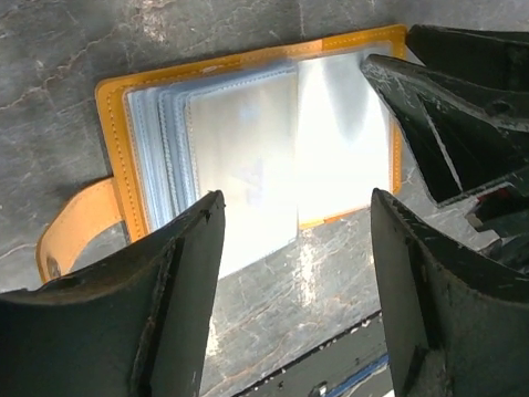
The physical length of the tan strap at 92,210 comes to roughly 42 millimeters.
